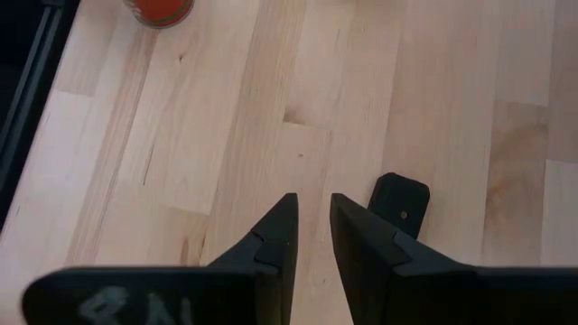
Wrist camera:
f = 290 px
Query: Let me check the distance from the black block near x=402, y=205 to the spot at x=534, y=63.
1. 0.196 metres
2. 0.316 metres
Result: 1
Query: depth of the black block near x=402, y=205
1. 0.116 metres
2. 0.234 metres
Result: 2
Query: Estimate the real-world distance between the spot at x=364, y=189 and the spot at x=164, y=104.
1. 0.205 metres
2. 0.339 metres
3. 0.561 metres
Result: 1
Query: Find the distance between the spot at x=323, y=151 and the spot at x=54, y=129.
1. 0.116 metres
2. 0.174 metres
3. 0.262 metres
4. 0.395 metres
Result: 3
Query: How far does the spot at x=164, y=104 lie from the point of view of this shot?
1. 0.279 metres
2. 0.536 metres
Result: 1
Query: What distance separates the spot at x=237, y=234 from the spot at x=203, y=29?
1. 0.205 metres
2. 0.094 metres
Result: 1
Query: More than 0.6 metres between the camera and the spot at x=534, y=63?
1. Yes
2. No
Result: 2
Query: i need the depth for the spot at x=237, y=234
1. 0.257 metres
2. 0.391 metres
Result: 1
